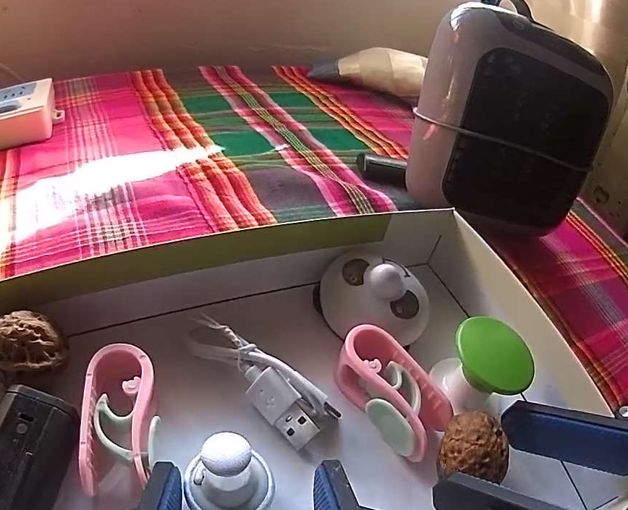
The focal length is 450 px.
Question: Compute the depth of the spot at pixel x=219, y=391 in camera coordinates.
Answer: 0.144 metres

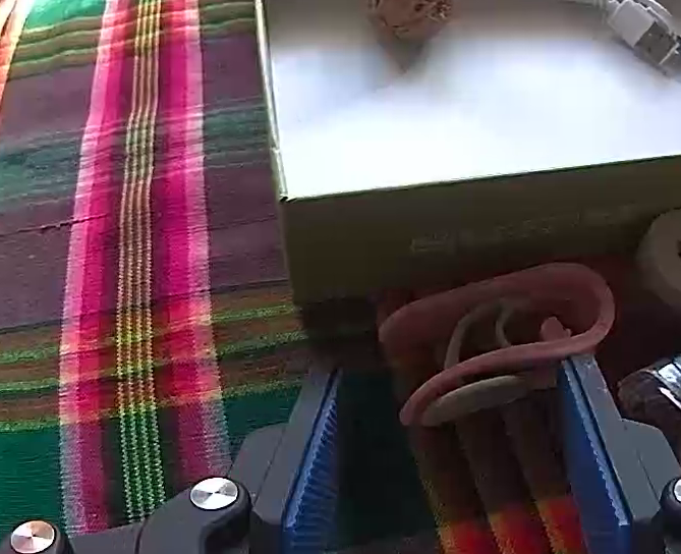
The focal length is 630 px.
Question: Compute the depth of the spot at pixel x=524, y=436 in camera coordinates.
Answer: 0.126 metres

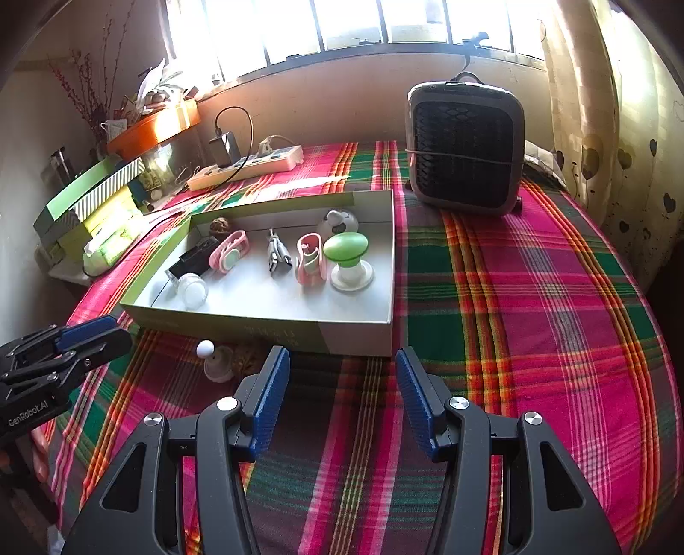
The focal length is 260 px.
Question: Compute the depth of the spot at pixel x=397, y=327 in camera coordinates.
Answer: 0.167 metres

